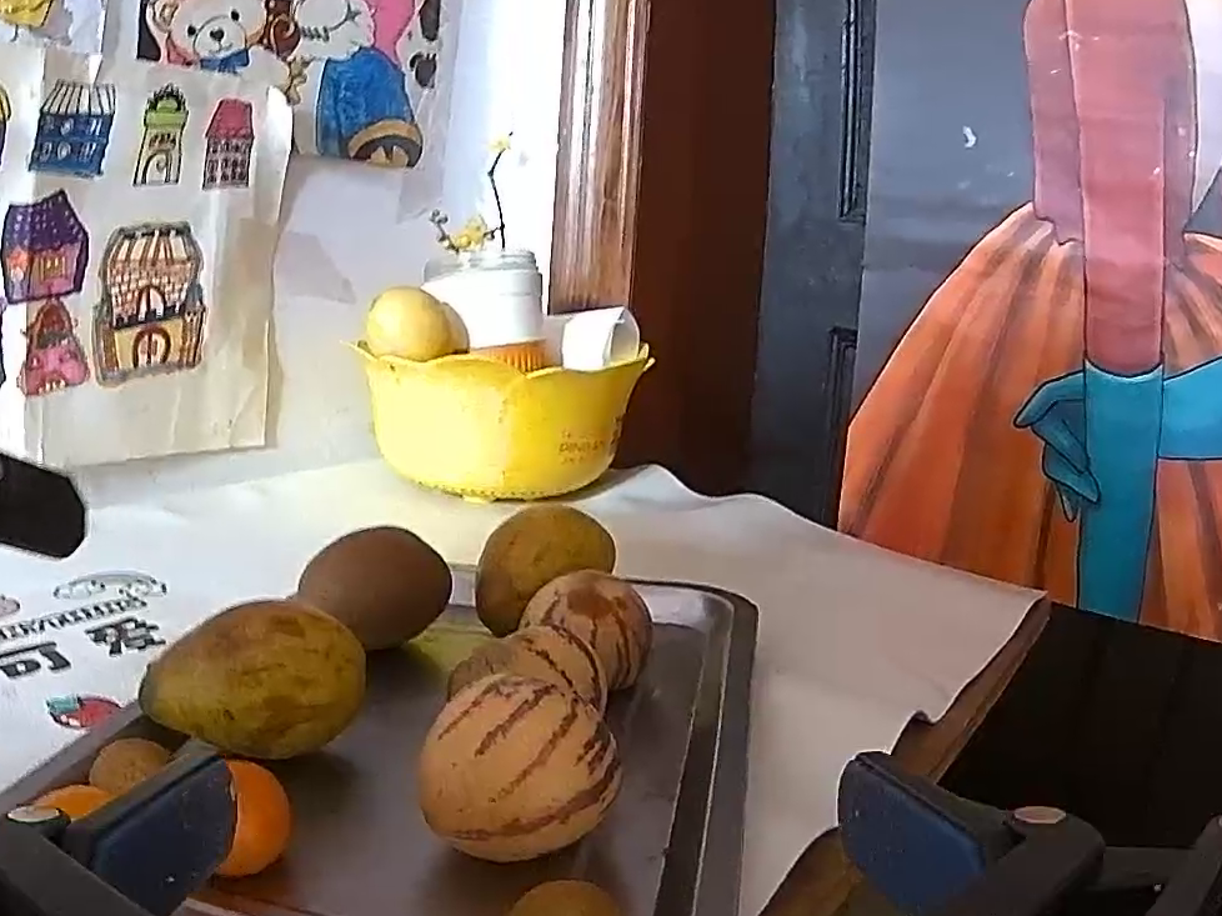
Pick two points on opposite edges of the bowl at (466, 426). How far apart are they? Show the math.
Physical span ~ 16.6 cm
Edge pixels: (373, 422), (622, 424)
Apparent span = sqrt((622 - 373)**2 + (424 - 422)**2) = 249 px
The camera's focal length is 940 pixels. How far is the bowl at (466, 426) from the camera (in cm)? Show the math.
Depth = focal length * physical span / apparent span = 940 * 16.6 / 249 = 62.7 cm
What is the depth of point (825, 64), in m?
0.764
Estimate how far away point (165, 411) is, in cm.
57.5
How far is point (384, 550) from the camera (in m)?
0.382
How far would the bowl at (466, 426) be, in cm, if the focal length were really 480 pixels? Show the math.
Depth = focal length * physical span / apparent span = 480 * 16.6 / 249 = 32.0 cm
